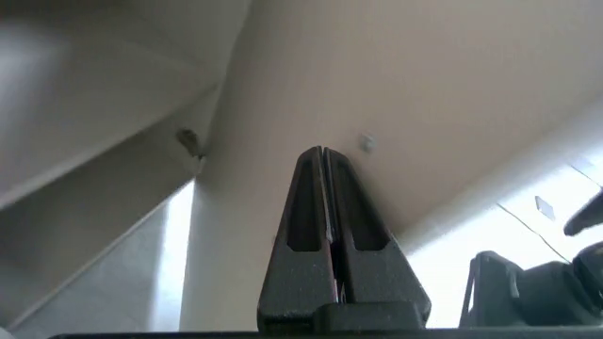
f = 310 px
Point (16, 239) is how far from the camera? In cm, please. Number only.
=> 47.9
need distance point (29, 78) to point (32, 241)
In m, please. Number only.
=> 0.285
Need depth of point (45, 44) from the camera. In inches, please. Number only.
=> 15.2
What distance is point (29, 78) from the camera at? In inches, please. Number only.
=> 13.9
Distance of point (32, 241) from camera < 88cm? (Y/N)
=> Y
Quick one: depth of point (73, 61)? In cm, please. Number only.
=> 39.3
